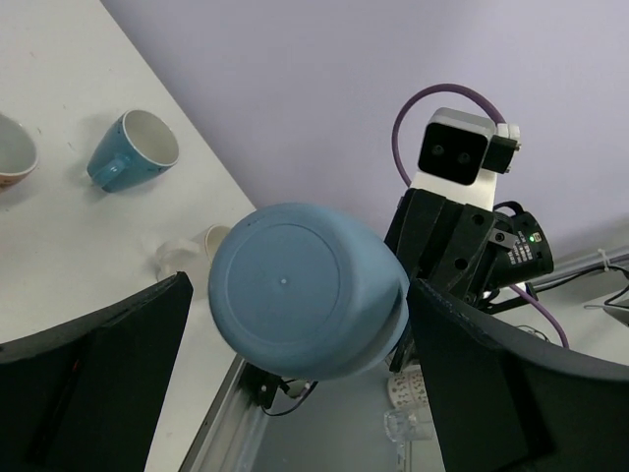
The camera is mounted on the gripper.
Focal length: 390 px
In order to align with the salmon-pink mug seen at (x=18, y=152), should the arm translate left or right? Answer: left
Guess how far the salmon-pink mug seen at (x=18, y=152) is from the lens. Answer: 36.2 centimetres
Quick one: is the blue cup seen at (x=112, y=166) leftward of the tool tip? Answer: yes
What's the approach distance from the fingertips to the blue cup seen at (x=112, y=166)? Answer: 25.5 centimetres
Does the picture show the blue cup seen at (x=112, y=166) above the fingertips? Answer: yes
